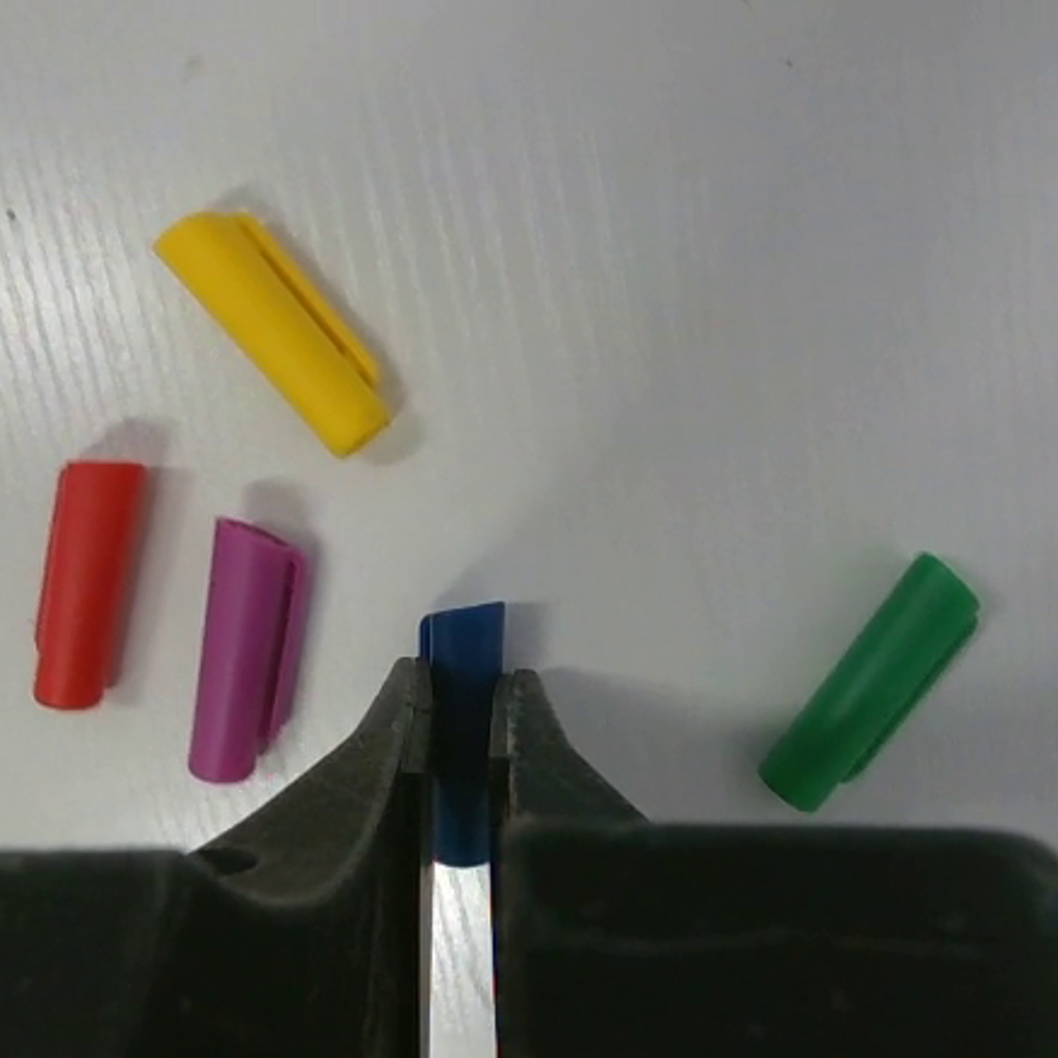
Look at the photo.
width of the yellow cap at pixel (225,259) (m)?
around 0.014 m
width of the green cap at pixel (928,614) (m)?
around 0.013 m
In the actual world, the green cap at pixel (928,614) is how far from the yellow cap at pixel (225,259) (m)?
around 0.114 m
